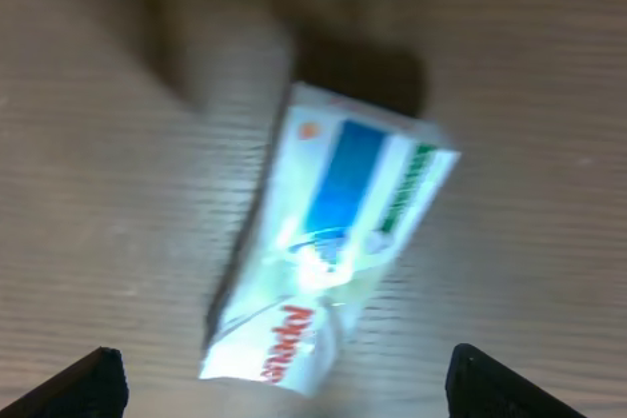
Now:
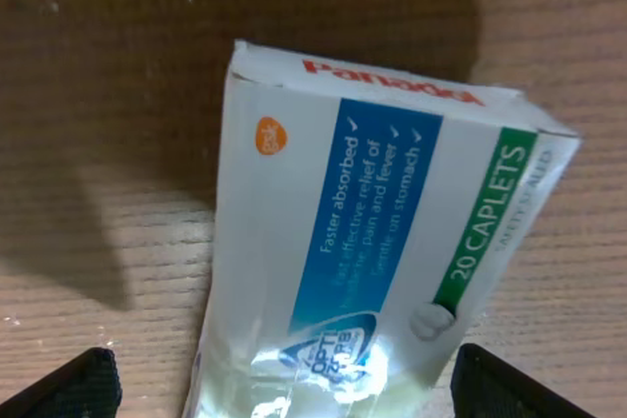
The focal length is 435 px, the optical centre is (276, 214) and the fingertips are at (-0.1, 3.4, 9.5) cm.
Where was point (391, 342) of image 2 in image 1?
[353, 251]
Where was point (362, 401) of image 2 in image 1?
[334, 287]
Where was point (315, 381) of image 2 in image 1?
[310, 271]
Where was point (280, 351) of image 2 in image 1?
[293, 248]
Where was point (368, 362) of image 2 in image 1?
[339, 262]
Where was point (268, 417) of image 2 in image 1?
[279, 288]
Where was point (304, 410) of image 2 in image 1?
[299, 288]
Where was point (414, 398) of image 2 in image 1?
[364, 293]
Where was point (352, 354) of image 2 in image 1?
[331, 255]
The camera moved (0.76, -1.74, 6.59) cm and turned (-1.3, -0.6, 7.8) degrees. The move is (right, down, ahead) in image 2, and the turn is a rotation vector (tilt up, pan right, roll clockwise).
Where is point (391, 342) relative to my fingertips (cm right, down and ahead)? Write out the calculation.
Same point in image 1: (353, 251)
Lens distortion: small
Without the rotation = (353, 251) rotated by (1.3, 0.6, -7.8) degrees = (361, 230)
Shift in y = 230 − 342 = -112 px
Pixels from centre = 230 − 214 = 16 px
Depth = (focal length × move down − pixels from centre × move ahead) / shift = (435 × (-1.74) − 16 × 6.59) / (-112) = (-756.9 − 105.44) / (-112) = -862.34 / (-112) = 7.7 cm
Right of the camera = (x − centre x) × depth / focal length = (391 − 276) × 7.7 / 435 = 2.0 cm
Down from the camera = (y − centre y) × depth / focal length = (342 − 214) × 7.7 / 435 = 2.3 cm
Offset = (right, down, depth) − fingertips = (2.0, 2.3, 7.7) − (-0.1, 3.4, 9.5) = (2.1, -1.1, -1.8) cm
Between the fingers? no
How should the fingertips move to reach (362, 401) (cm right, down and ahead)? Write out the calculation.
Same point in image 1: (334, 287)
Lens distortion: small
Without the rotation = (334, 287) rotated by (1.3, 0.6, -7.8) degrees = (347, 268)
Shift in y = 268 − 401 = -133 px
Pixels from centre = 268 − 214 = 54 px
Depth = (focal length × move down − pixels from centre × move ahead) / shift = (435 × (-1.74) − 54 × 6.59) / (-133) = (-756.9 − 355.86) / (-133) = -1112.76 / (-133) = 8.4 cm
Right of the camera = (x − centre x) × depth / focal length = (362 − 276) × 8.4 / 435 = 1.7 cm
Down from the camera = (y − centre y) × depth / focal length = (401 − 214) × 8.4 / 435 = 3.6 cm
Offset = (right, down, depth) − fingertips = (1.7, 3.6, 8.4) − (-0.1, 3.4, 9.5) = (1.8, 0.2, -1.1) cm
Between the fingers? yes
